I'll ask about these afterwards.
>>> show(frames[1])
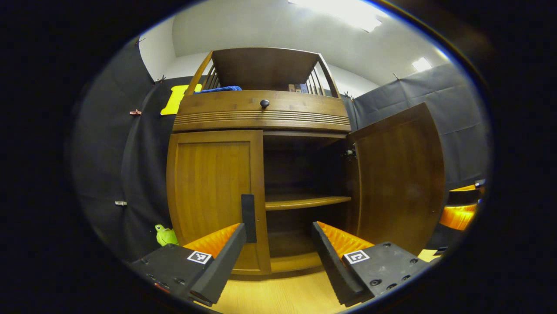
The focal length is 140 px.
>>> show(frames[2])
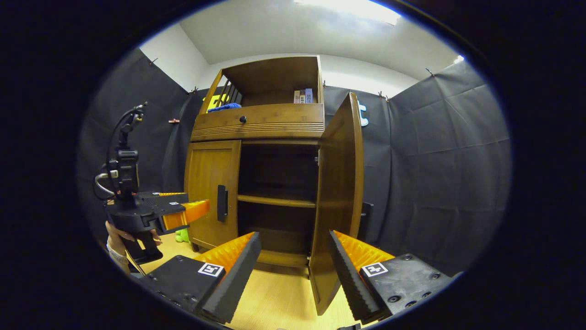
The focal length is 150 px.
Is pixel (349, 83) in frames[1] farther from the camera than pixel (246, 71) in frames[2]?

yep

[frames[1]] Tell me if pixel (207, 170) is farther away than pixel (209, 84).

nope

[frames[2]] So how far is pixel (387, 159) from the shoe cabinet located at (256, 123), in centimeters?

about 95.4cm

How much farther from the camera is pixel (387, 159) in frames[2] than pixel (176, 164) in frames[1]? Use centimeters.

63.3cm

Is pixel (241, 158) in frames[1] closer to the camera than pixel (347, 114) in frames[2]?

nope

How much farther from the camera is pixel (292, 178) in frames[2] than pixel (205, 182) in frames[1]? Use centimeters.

48.4cm

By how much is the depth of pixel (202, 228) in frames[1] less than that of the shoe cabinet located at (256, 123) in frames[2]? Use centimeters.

19.2cm

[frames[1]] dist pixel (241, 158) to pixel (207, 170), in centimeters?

about 9.9cm

